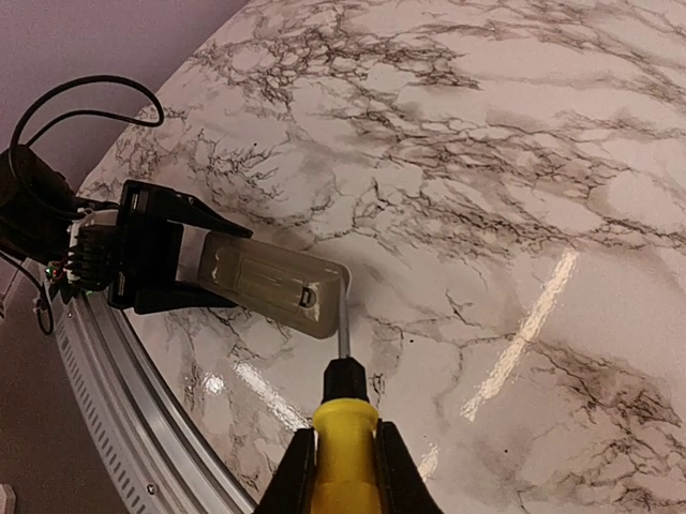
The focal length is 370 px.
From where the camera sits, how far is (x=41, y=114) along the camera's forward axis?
0.495m

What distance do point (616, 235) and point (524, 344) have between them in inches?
3.99

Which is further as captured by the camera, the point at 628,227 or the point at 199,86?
the point at 199,86

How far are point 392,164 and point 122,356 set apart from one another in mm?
328

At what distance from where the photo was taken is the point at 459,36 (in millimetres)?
334

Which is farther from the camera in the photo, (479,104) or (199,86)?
(199,86)

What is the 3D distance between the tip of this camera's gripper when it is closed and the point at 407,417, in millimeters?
137

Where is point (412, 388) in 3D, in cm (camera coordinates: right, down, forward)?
(4.9, 8.4, 22.0)

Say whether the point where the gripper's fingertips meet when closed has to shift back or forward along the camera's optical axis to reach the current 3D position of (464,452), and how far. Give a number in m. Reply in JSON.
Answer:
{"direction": "forward", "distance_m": 0.096}

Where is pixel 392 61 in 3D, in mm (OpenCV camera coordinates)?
(62, -205, 354)

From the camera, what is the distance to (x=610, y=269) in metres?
0.195

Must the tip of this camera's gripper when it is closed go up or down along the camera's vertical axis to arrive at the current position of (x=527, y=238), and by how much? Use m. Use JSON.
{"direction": "up", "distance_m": 0.062}

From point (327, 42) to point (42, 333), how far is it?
0.585 m

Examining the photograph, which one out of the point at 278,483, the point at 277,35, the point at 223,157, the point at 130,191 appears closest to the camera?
the point at 278,483

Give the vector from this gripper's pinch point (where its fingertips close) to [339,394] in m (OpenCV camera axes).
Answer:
(-0.001, -0.012, 0.004)

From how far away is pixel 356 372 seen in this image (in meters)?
0.108

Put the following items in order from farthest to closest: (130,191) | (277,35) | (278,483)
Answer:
(277,35), (130,191), (278,483)

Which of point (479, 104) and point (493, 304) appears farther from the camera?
point (479, 104)

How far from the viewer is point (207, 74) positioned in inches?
20.32

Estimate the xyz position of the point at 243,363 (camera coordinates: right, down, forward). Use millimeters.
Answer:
(-71, 85, 275)

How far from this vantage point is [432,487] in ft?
0.615

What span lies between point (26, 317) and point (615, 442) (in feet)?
2.528

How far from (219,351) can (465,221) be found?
0.717 ft

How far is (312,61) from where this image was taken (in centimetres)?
41.2

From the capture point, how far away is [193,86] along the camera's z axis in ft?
1.704

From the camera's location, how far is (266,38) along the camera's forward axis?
0.493 metres

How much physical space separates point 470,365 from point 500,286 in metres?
0.055
